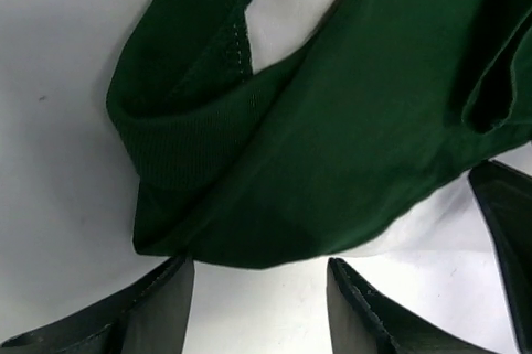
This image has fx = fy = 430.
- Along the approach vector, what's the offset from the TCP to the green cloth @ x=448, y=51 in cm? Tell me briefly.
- Close to 7.4 cm.
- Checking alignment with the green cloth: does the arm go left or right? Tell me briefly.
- Right!
